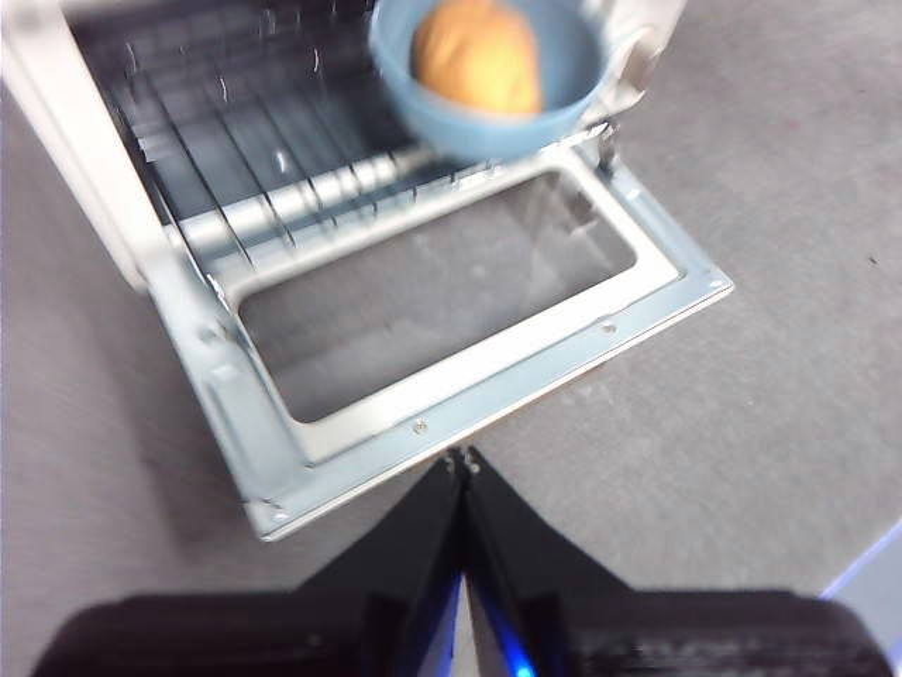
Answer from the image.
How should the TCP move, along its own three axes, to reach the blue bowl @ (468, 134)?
right: 0.1 inches, up: 2.2 inches and forward: 8.6 inches
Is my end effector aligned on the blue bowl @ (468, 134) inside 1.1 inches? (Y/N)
N
